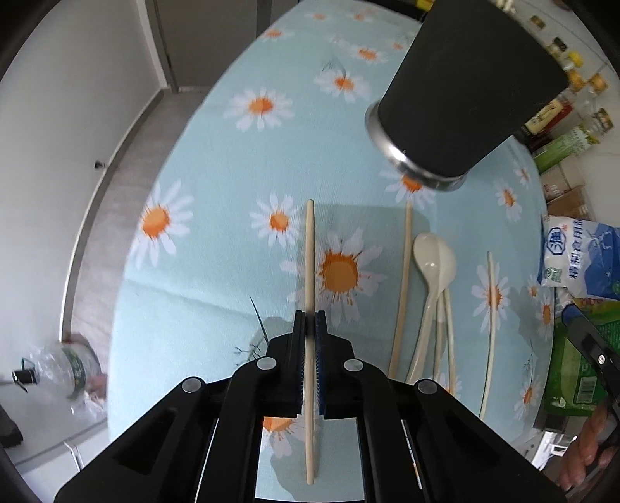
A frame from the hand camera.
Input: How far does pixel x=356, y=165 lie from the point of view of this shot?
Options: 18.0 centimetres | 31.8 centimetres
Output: 18.0 centimetres
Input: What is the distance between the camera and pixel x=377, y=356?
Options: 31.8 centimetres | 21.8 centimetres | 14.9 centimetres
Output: 14.9 centimetres
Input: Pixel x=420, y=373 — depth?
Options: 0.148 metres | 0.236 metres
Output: 0.148 metres
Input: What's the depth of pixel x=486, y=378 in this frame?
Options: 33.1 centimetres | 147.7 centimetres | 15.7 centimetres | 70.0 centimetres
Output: 15.7 centimetres
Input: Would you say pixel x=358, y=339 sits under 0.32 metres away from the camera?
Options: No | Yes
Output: Yes
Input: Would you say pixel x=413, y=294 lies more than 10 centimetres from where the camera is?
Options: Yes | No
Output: Yes
